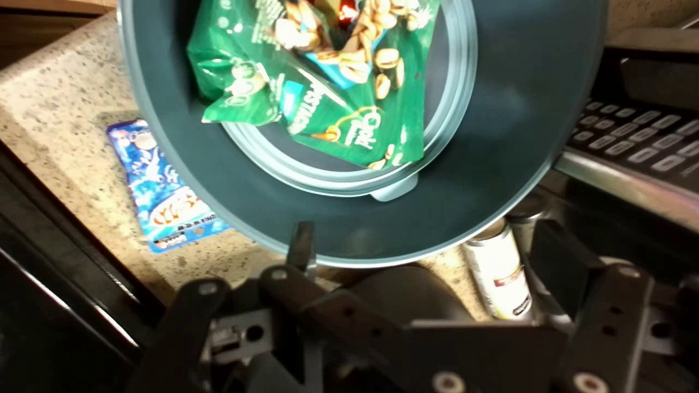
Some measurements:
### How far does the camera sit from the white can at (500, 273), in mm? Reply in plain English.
The photo places the white can at (500, 273) at a depth of 443 mm.

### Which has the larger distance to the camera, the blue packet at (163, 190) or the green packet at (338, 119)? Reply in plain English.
As for the blue packet at (163, 190) and the green packet at (338, 119), the farther away is the blue packet.

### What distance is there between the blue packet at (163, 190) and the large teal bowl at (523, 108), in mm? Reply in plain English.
A string stretched from the blue packet at (163, 190) to the large teal bowl at (523, 108) would measure 300 mm.

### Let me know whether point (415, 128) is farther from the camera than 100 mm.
yep

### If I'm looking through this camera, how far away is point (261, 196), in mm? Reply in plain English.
Seen from the camera, point (261, 196) lies at a depth of 290 mm.

